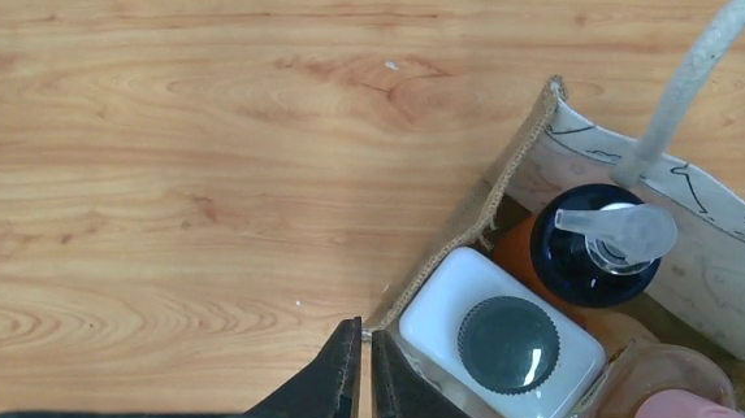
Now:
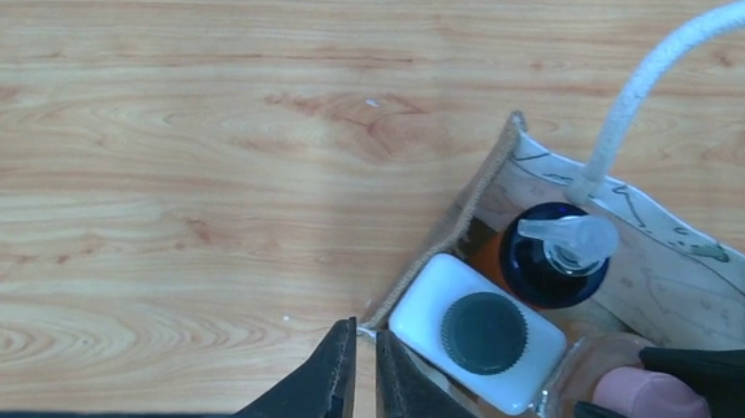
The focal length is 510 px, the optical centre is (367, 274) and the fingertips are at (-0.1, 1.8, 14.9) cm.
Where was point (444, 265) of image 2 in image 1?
[463, 262]
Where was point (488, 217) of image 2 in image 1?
[520, 195]
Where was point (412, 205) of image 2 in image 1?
[436, 181]
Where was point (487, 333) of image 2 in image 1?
[509, 346]
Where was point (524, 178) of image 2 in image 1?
[563, 154]
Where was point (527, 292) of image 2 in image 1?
[562, 289]
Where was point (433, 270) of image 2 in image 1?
[451, 268]
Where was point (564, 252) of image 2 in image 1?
[609, 247]
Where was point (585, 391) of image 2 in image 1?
[624, 415]
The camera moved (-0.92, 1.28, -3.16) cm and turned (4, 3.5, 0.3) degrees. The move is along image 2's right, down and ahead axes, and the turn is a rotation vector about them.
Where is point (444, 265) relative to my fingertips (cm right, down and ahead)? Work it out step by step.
Same point in image 1: (463, 262)
Lens distortion: small
With the camera's turn undone = (463, 262) rotated by (-4, -3.5, -0.3) degrees = (431, 297)
Parallax in y = 297 − 265 = 32 px
Pixels from centre = 297 − 274 = 23 px
Depth = (focal length × move down − pixels from centre × move ahead) / parallax = (510 × 1.28 − 23 × (-3.16)) / 32 = (652.8 − (-72.68)) / 32 = 725.48 / 32 = 22.7 cm
Right of the camera = (x − centre x) × depth / focal length = (444 − 367) × 22.7 / 510 = 3.4 cm
Down from the camera = (y − centre y) × depth / focal length = (265 − 274) × 22.7 / 510 = -0.4 cm
Offset = (right, down, depth) − fingertips = (3.4, -0.4, 22.7) − (-0.1, 1.8, 14.9) = (3.5, -2.2, 7.8) cm
Between the fingers? no
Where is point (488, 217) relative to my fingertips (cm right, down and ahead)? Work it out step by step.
Same point in image 1: (520, 195)
Lens distortion: small
With the camera's turn undone = (520, 195) rotated by (-4, -3.5, -0.3) degrees = (485, 231)
Parallax in y = 231 − 217 = 14 px
Pixels from centre = 231 − 274 = -43 px
Depth = (focal length × move down − pixels from centre × move ahead) / parallax = (510 × 1.28 − (-43) × (-3.16)) / 14 = (652.8 − 135.88) / 14 = 516.92 / 14 = 36.9 cm
Right of the camera = (x − centre x) × depth / focal length = (488 − 367) × 36.9 / 510 = 8.8 cm
Down from the camera = (y − centre y) × depth / focal length = (217 − 274) × 36.9 / 510 = -4.1 cm
Offset = (right, down, depth) − fingertips = (8.8, -4.1, 36.9) − (-0.1, 1.8, 14.9) = (8.9, -5.9, 22.0) cm
Between the fingers? no
